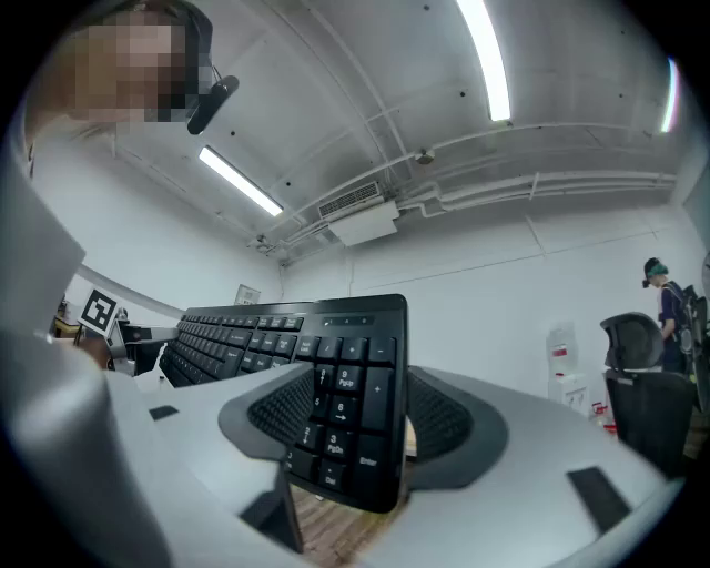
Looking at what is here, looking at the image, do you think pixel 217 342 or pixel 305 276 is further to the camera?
pixel 305 276

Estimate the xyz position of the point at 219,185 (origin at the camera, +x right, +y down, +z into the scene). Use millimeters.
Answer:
(-2013, -1425, 1822)

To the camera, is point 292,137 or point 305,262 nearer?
point 292,137

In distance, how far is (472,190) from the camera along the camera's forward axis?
1.550 meters

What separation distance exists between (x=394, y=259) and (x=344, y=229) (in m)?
0.798

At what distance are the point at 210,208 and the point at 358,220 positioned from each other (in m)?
2.400

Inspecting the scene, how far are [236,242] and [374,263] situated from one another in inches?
92.99

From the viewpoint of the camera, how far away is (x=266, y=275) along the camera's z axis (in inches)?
118.37

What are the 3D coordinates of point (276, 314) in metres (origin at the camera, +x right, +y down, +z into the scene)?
(-0.071, 0.027, 0.138)

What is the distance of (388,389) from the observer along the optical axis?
0.092 meters

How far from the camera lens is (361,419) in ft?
0.275

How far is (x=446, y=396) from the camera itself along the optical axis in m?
0.064

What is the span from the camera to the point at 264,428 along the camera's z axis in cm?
5.5

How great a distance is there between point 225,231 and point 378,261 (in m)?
2.548

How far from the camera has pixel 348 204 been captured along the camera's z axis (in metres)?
2.040

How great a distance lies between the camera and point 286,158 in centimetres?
167.1

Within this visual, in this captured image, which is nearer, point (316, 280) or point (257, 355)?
point (257, 355)

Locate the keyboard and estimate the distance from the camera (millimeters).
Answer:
(256,332), 132 millimeters
